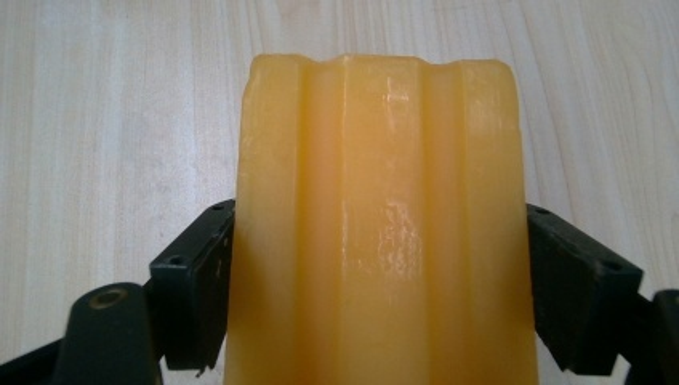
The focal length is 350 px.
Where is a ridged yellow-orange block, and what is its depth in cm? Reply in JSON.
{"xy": [380, 278], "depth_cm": 7.3}
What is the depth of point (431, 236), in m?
0.076
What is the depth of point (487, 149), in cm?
7.9
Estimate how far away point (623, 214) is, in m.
0.173
